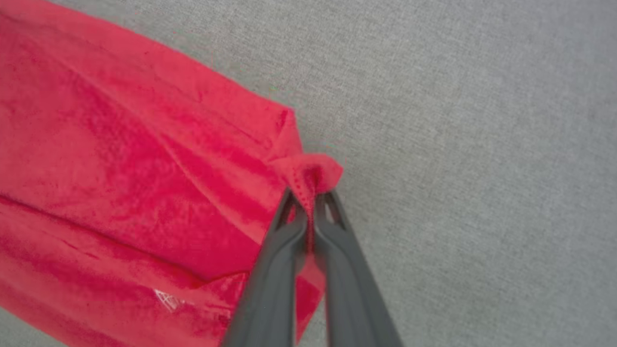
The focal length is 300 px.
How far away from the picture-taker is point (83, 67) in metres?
0.185

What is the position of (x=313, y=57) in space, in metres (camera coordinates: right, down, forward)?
(0.003, -0.077, 0.191)

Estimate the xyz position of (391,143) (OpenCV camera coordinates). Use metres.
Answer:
(0.052, -0.019, 0.184)

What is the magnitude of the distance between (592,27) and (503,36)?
0.077 metres

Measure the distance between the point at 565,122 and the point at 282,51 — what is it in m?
0.195

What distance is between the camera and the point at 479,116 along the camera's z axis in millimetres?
189

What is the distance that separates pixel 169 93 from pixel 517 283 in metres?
0.250

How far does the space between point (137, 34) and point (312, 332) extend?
220mm

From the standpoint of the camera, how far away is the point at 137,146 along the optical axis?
0.182m

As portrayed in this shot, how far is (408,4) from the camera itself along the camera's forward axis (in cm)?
20.0

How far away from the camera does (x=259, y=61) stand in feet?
0.621

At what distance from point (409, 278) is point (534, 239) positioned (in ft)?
0.273

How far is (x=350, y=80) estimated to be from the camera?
189 mm

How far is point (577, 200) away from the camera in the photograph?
185 mm

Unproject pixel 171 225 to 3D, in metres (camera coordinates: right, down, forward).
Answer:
(-0.084, 0.032, 0.176)

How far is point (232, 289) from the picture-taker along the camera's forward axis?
0.542 ft

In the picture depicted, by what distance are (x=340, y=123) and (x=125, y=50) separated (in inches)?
5.88

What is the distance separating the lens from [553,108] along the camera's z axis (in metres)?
0.192
